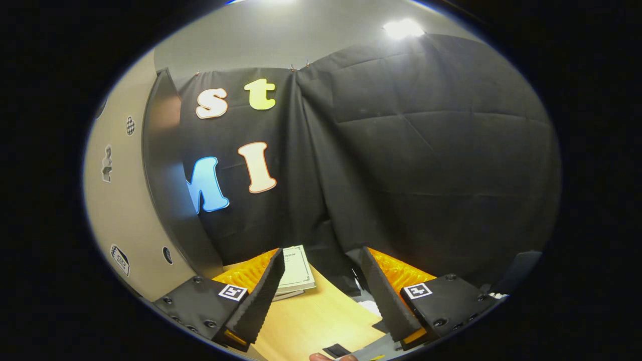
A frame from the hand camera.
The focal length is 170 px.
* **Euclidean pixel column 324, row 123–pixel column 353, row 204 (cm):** 49
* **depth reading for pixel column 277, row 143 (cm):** 87
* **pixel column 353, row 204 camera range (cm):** 76
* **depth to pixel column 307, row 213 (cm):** 92
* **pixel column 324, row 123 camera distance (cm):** 79
